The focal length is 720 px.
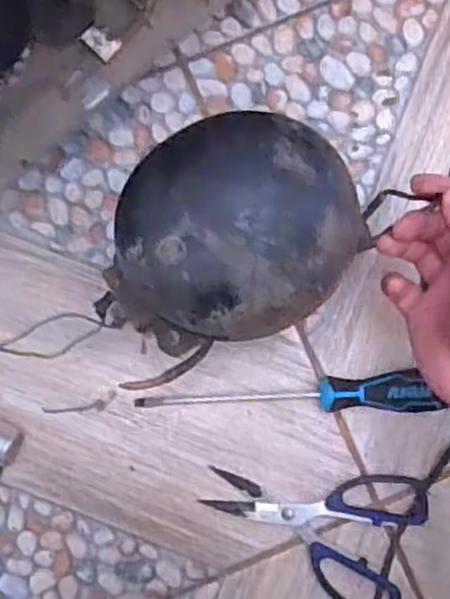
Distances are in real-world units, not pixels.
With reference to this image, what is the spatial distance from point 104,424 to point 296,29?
370 mm

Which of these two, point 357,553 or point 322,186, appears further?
point 357,553

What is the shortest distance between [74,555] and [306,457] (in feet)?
0.67

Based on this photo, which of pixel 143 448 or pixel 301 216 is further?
pixel 143 448

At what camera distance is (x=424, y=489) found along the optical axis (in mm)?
573

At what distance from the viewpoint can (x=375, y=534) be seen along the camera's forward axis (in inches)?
22.75

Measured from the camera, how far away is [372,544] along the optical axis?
57.7 centimetres

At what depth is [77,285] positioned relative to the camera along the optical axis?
620 mm

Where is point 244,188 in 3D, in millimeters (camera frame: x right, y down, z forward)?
(12, -66, 426)

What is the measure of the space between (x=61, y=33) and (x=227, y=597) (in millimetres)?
444

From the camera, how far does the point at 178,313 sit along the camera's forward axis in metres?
0.43

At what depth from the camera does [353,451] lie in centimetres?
58.5

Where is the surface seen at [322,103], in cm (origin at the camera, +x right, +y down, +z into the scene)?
(8.3, -16.6, 60.9)

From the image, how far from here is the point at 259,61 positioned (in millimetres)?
615

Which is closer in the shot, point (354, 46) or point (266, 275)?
point (266, 275)

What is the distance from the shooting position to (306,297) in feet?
1.42

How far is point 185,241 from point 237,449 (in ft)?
0.74

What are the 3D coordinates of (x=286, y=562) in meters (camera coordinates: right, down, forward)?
(0.049, 0.211, 0.578)

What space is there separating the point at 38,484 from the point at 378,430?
0.28 meters

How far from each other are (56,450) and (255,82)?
0.35 meters

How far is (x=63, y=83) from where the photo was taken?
1.672 feet
